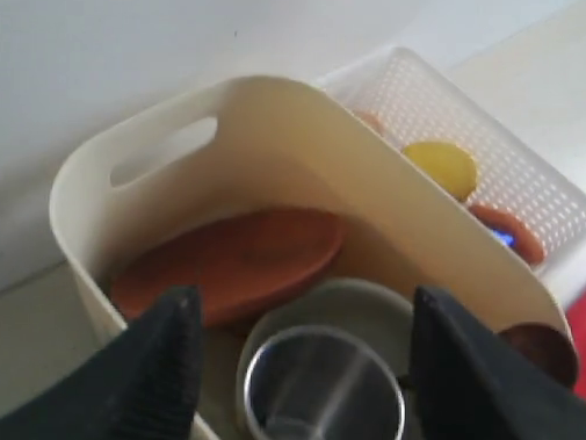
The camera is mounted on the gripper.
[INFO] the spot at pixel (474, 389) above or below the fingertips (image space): Below.
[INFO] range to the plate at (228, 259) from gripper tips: 25 cm.
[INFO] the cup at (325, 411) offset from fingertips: Right 1 cm, then down 17 cm, then forward 16 cm.
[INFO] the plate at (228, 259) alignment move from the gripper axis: Left 5 cm, then down 10 cm.
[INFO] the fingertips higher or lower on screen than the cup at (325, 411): Higher.
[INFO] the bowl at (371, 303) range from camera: 34 cm.
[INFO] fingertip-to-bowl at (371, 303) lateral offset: Right 4 cm.
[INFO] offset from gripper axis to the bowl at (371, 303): Right 4 cm, then down 12 cm.
